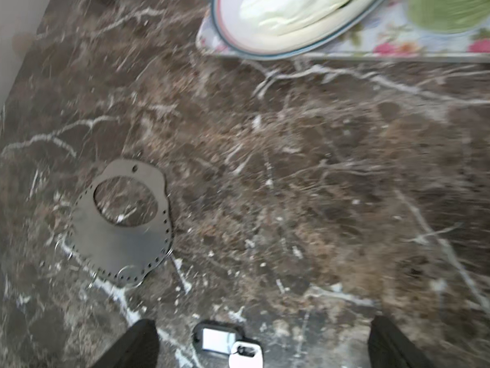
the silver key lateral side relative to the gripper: Left.
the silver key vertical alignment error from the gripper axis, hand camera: Down: 11.5 centimetres.
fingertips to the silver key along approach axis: 6.2 centimetres.
